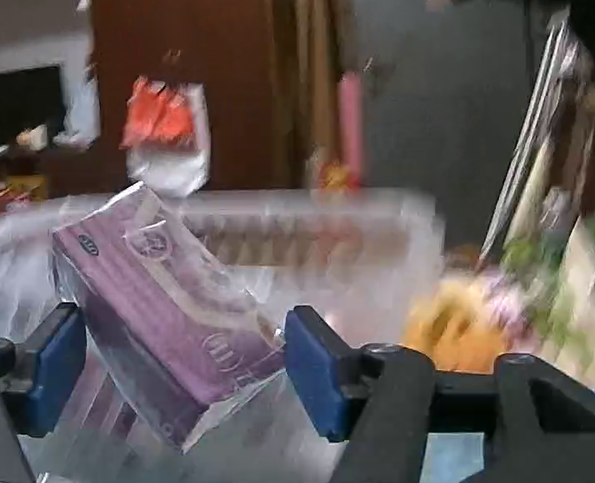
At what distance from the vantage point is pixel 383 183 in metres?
2.706

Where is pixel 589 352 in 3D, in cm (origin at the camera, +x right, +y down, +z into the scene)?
(34.9, 13.7, 67.3)

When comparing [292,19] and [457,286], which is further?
[292,19]

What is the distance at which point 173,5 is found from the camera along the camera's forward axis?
237.4 cm

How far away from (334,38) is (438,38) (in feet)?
1.566

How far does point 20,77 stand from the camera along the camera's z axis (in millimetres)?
2858

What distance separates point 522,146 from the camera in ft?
6.106

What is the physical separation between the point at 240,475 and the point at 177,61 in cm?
234.5

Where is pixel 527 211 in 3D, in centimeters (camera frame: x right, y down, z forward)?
(67.5, -7.4, 173.1)

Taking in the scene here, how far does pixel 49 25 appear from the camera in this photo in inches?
115.66

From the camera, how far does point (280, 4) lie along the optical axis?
2462mm

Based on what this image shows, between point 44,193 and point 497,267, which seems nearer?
point 497,267

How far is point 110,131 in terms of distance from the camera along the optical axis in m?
2.556

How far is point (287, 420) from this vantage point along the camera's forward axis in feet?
0.902

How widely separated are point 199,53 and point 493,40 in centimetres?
126.6

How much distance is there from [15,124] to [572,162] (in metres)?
2.576

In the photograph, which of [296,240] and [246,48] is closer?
[296,240]

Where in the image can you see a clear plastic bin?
(327,233)
